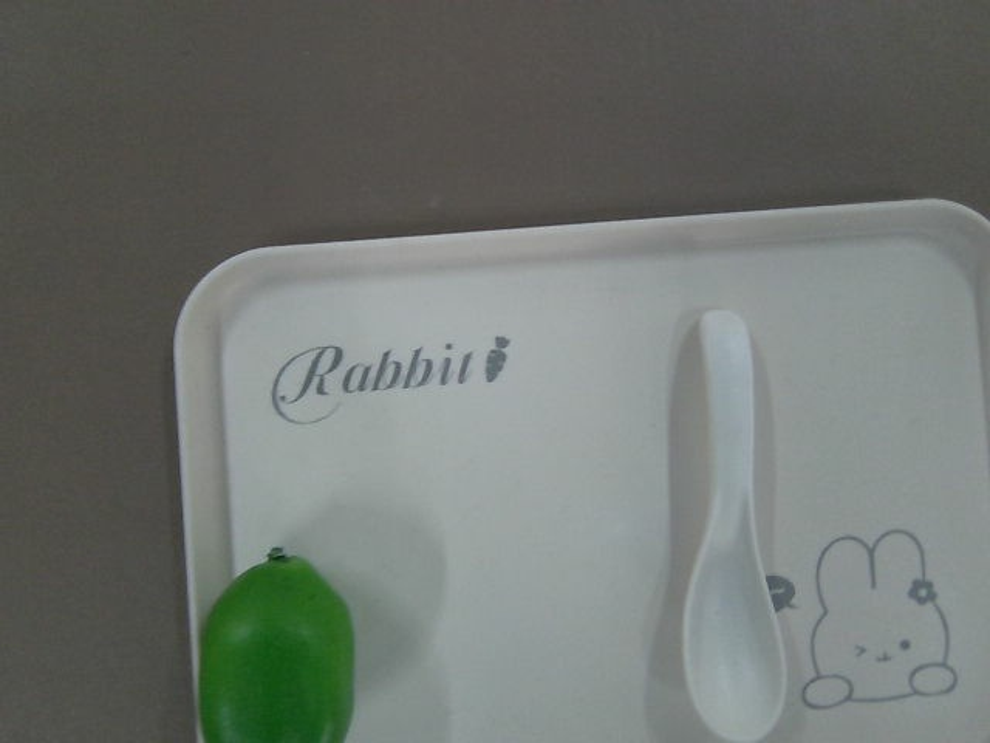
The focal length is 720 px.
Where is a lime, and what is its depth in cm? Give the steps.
Location: (279, 650)
Edges: (200, 645), (355, 645)
Size in pixels = 355 − 200 = 155 px
True size ≈ 4.9 cm
Distance = focal length × true size / size in pixels = 720 × 4.9 / 155 = 22.8 cm
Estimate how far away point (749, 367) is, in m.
0.261
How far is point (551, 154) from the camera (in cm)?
27.0
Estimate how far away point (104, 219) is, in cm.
26.2
